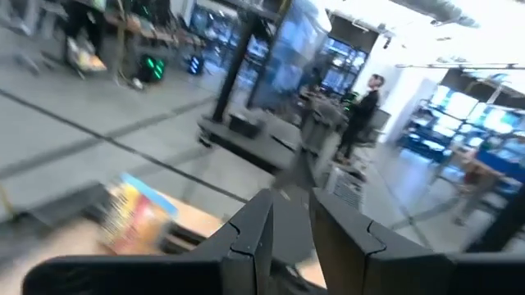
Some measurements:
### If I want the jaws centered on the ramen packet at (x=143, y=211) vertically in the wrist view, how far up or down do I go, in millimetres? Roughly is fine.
210 mm down

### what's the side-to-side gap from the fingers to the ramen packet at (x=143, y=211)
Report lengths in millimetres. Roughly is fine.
229 mm left

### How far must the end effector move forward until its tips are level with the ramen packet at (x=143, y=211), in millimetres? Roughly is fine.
311 mm

